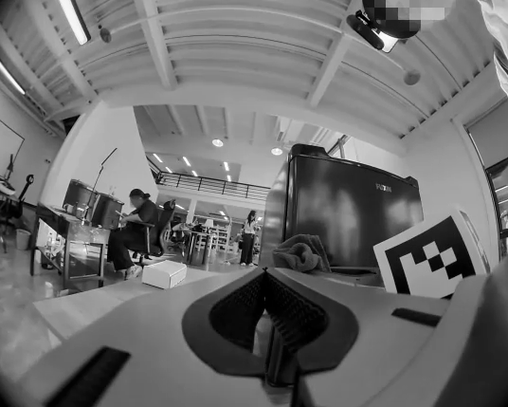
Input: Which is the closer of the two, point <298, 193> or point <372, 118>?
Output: Point <298, 193>
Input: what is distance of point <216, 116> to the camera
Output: 4.40 meters
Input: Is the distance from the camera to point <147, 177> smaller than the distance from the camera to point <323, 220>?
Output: No
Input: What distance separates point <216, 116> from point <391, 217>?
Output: 5.41 meters
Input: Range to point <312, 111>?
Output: 1.58 meters
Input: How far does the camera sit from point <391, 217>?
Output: 0.23 meters
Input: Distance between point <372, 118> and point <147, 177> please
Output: 5.88 meters
